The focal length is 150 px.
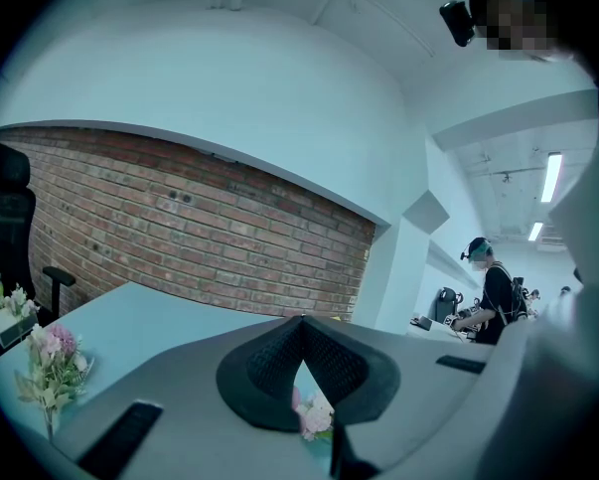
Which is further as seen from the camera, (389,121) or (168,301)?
(389,121)

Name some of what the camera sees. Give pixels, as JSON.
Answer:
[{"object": "person", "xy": [492, 292]}]

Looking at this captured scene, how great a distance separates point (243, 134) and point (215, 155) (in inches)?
7.44

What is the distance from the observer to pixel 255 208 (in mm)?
673

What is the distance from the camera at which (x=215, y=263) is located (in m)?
0.612

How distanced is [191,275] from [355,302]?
937mm

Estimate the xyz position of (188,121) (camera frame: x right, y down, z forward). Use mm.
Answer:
(-443, -474, 427)

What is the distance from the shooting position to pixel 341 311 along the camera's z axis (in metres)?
0.860

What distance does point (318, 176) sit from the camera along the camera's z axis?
0.632m

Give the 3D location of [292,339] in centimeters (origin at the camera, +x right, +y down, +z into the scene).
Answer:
(-0.5, 6.6, 8.8)

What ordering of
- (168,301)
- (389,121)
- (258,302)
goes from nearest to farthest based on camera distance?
(168,301) < (258,302) < (389,121)

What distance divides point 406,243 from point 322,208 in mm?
557

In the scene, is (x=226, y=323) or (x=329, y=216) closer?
(x=226, y=323)

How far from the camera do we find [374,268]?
856 mm

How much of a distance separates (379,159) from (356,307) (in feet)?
3.063

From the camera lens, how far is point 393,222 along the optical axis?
81.2 centimetres

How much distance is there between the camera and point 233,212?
63.8cm

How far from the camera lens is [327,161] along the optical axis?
0.646 meters
